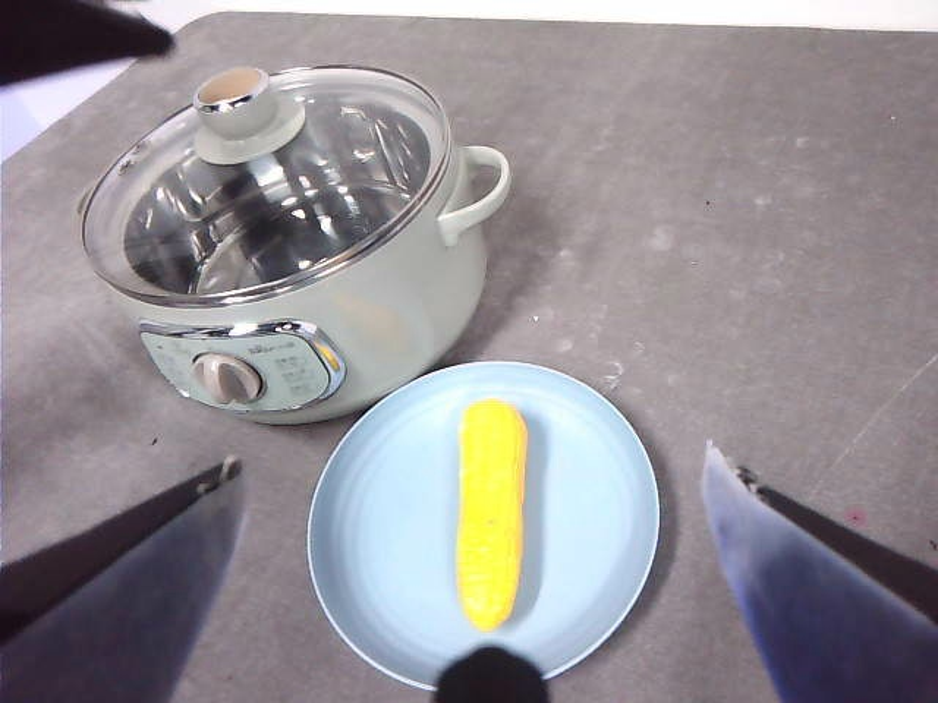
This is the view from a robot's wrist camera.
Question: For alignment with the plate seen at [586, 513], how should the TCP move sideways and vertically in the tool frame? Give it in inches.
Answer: right: 2.4 inches, down: 6.0 inches

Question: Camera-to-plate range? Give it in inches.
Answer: approx. 14.9 inches

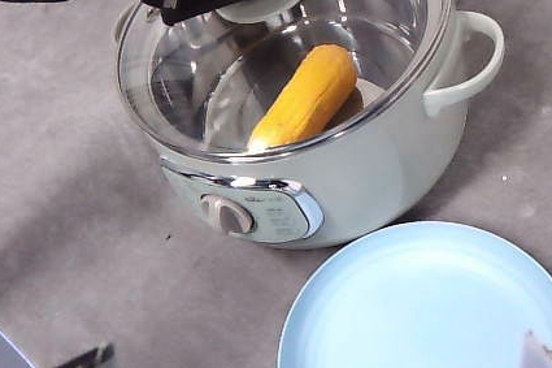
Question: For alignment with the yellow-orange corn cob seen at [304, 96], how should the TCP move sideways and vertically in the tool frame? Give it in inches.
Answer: left: 0.6 inches, up: 0.7 inches

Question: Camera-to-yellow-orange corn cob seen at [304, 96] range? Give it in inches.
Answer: approx. 17.2 inches

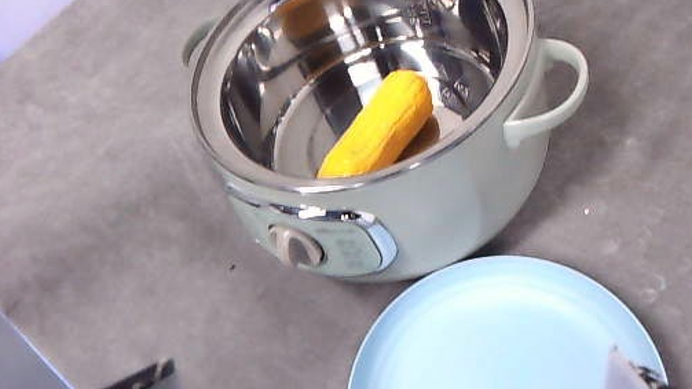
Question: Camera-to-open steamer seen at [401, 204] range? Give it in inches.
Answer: approx. 14.6 inches

